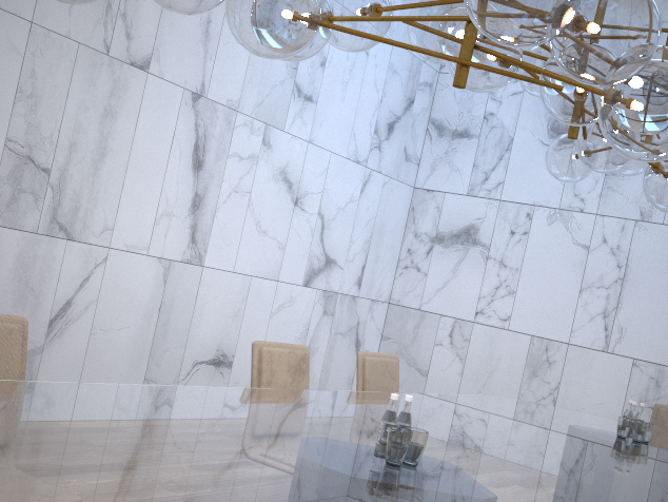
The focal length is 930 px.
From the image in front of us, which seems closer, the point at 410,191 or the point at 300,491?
the point at 300,491

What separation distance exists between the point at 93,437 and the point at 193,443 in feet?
1.00

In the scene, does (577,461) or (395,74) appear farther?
(395,74)

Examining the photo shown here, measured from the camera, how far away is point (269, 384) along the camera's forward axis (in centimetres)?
461

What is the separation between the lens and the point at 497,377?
9089 millimetres

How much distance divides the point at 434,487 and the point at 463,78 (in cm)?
126

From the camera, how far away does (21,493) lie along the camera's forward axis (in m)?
1.82

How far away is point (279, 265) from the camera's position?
8180 millimetres

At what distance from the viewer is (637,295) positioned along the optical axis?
8476 millimetres

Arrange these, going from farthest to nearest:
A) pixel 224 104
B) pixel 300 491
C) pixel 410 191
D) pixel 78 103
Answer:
1. pixel 410 191
2. pixel 224 104
3. pixel 78 103
4. pixel 300 491

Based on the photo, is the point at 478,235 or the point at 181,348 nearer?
the point at 181,348

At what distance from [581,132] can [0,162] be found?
136 inches

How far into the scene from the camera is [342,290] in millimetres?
9085

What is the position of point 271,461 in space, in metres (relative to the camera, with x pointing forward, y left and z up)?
(2.61, 0.18, -0.59)

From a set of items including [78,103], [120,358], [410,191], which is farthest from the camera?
[410,191]

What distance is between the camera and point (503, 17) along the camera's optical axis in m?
2.17

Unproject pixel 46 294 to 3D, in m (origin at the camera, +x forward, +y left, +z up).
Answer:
(6.16, 1.88, -0.29)

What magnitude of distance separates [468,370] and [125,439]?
707 centimetres

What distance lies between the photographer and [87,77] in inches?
242

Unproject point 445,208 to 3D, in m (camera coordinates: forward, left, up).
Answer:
(9.67, -1.15, 0.44)

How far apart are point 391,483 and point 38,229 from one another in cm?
402

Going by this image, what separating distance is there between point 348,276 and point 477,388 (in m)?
1.70

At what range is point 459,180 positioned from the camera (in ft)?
31.6
